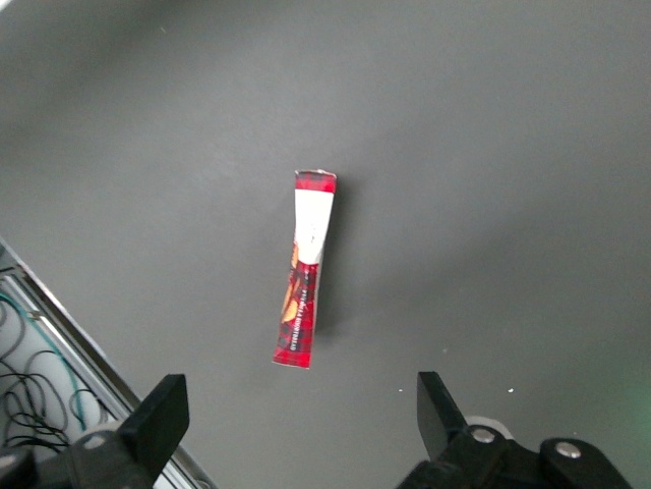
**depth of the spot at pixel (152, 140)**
That's 49.7 cm.

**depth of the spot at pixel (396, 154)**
That's 48.5 cm.

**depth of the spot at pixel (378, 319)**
That's 52.7 cm.

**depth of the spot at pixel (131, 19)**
That's 47.3 cm.

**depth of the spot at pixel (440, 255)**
That's 50.6 cm.

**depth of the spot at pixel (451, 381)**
That's 53.9 cm.

